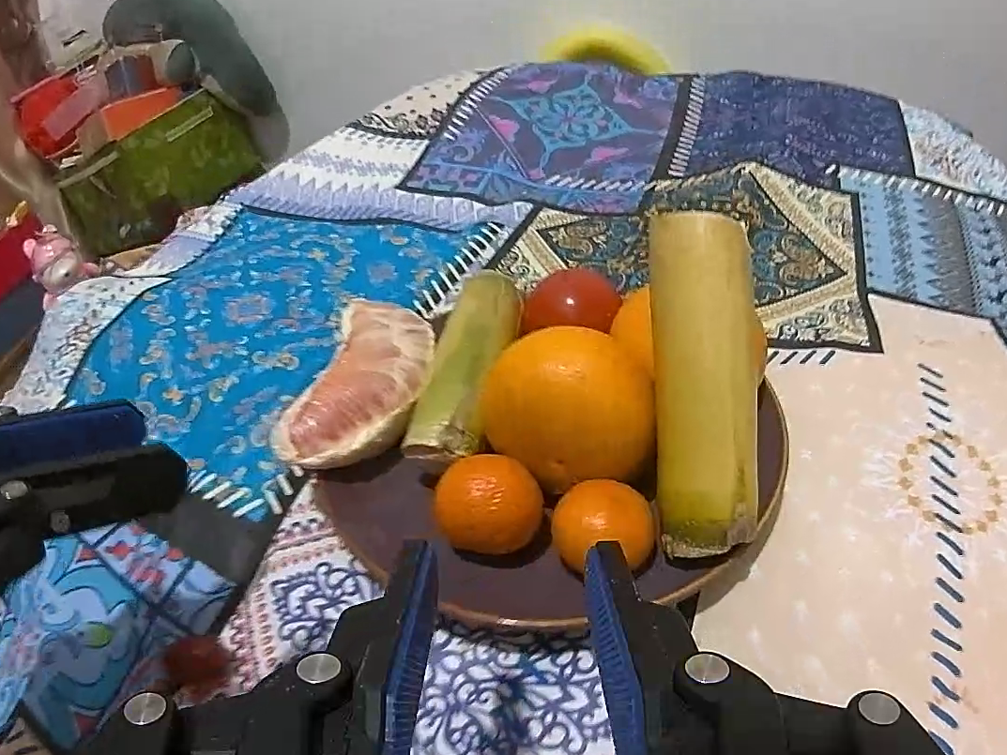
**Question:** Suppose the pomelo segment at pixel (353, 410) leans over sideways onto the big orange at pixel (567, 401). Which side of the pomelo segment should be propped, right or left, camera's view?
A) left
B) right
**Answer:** B)

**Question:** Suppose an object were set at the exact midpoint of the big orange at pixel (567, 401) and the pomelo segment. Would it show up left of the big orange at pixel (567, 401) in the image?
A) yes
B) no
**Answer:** A)

